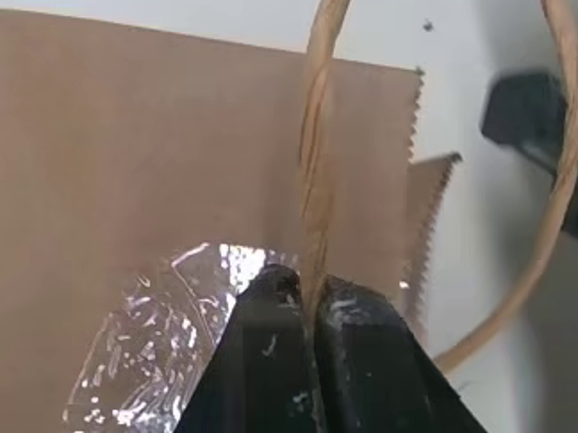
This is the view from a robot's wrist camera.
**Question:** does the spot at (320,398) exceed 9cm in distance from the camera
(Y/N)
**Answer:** N.

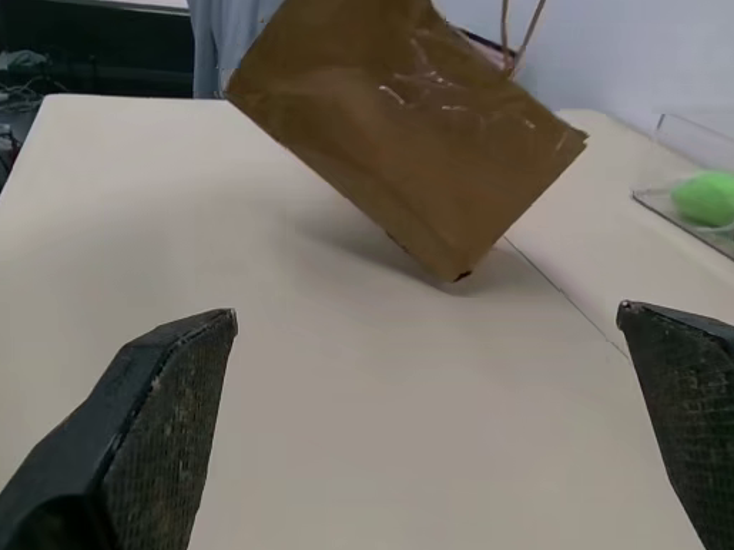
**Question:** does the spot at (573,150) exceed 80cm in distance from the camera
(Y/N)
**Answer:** N.

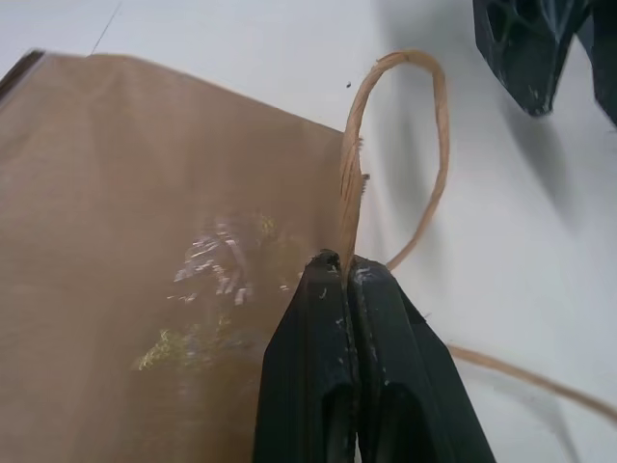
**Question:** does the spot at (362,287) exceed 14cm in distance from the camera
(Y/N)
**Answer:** N.

